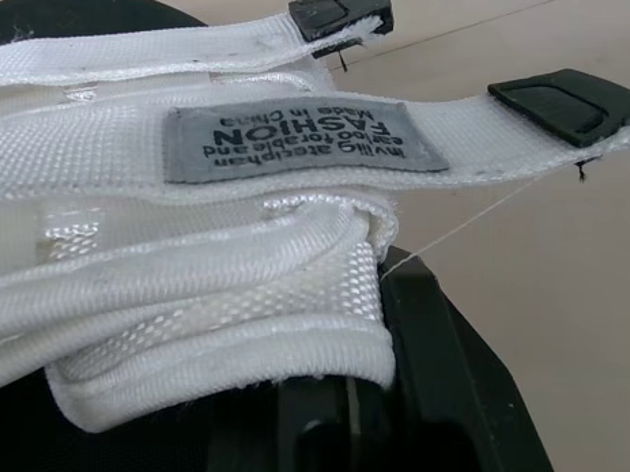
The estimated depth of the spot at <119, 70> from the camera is 9.3 centimetres.
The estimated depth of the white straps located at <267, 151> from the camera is 7.2 centimetres.
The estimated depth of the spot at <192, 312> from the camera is 6.2 centimetres.
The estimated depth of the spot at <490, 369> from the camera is 6.3 centimetres.
